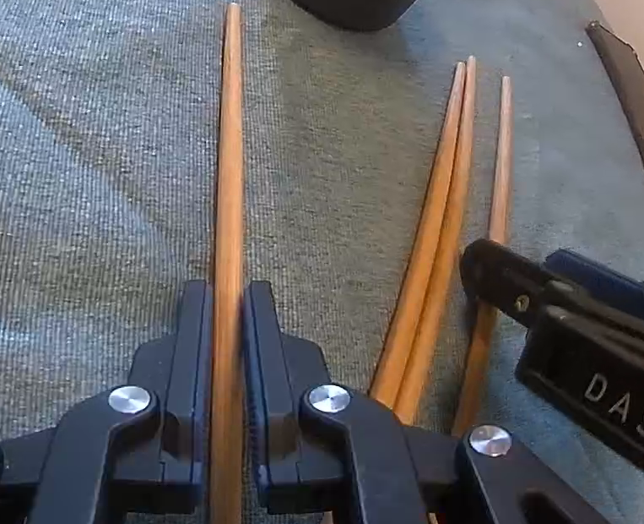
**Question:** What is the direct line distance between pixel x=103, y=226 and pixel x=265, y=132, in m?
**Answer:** 0.062 m

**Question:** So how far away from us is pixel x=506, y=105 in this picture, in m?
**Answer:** 0.242 m

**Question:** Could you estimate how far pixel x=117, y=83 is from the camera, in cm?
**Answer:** 13.5 cm

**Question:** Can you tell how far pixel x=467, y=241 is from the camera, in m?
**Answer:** 0.190 m

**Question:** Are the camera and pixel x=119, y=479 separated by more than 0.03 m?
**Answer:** yes

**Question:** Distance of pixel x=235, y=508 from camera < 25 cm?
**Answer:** yes

